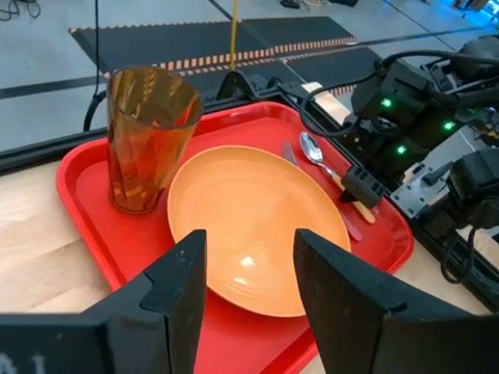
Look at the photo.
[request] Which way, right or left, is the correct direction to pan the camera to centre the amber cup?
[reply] Left
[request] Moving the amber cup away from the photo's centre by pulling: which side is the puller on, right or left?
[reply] Left
